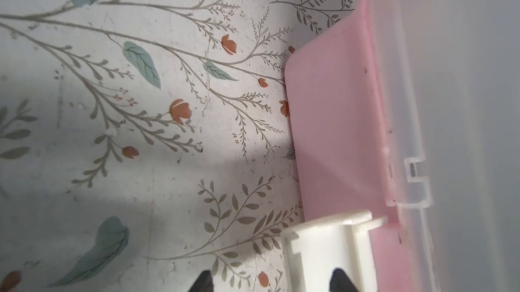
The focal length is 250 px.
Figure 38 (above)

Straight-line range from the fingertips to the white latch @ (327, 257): 34 mm.
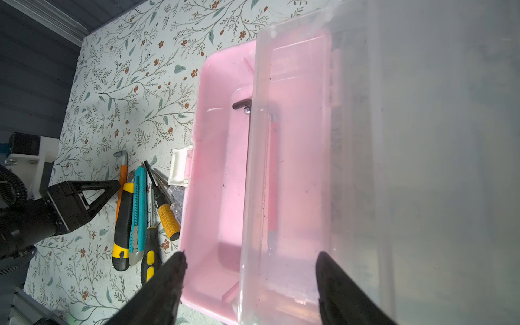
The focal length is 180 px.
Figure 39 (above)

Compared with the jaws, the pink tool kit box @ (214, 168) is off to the left.
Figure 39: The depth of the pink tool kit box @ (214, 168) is 248 mm.
